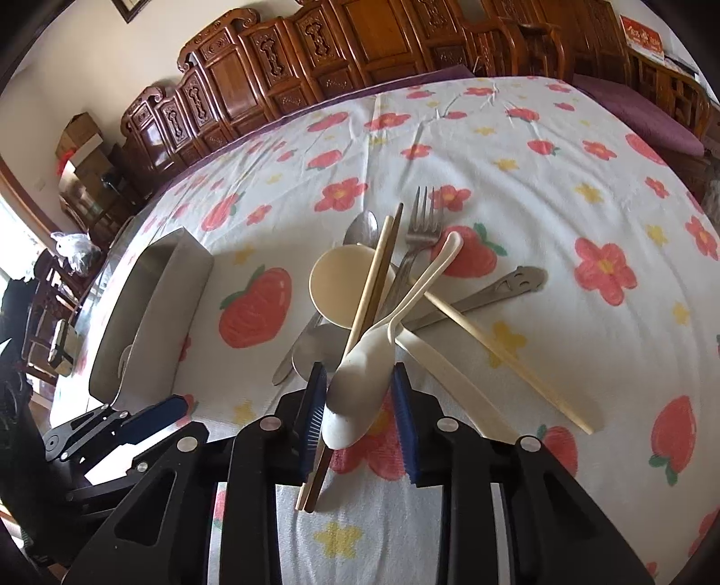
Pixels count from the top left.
the depth at the surface at (134, 411)?
166 millimeters
the depth at the surface at (347, 296)?
167 millimeters
the depth at the surface at (460, 368)?
139 millimeters
the depth at the surface at (523, 157)?
208 millimeters
the depth at the surface at (197, 287)?
256 millimeters
the depth at the surface at (527, 481)?
50 millimeters
How much distance separates the camera from the surface at (294, 116)?
903 millimeters
need distance the surface at (197, 287) to the surface at (134, 411)
144 millimeters
